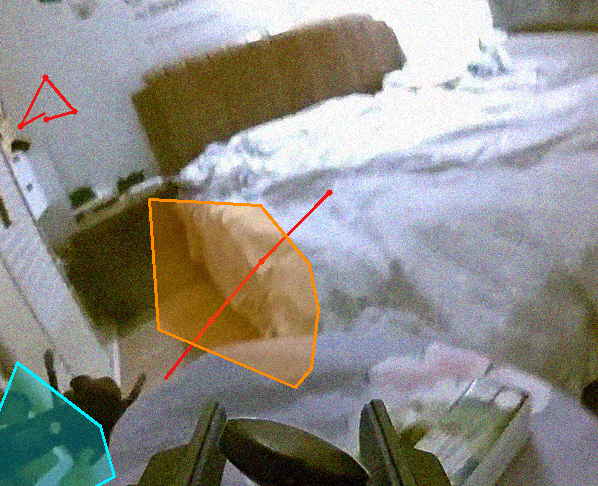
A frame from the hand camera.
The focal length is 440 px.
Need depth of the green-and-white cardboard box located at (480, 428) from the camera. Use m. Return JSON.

{"value_m": 0.25}

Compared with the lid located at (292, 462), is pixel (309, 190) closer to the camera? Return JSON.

{"value": false}

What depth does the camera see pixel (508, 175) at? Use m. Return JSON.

{"value_m": 0.92}

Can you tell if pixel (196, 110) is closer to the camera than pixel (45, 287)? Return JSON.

{"value": false}

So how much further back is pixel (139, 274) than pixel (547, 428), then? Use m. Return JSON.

{"value_m": 1.74}

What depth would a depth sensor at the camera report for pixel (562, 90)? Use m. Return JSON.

{"value_m": 1.44}

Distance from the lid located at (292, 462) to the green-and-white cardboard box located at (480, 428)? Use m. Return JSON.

{"value_m": 0.21}

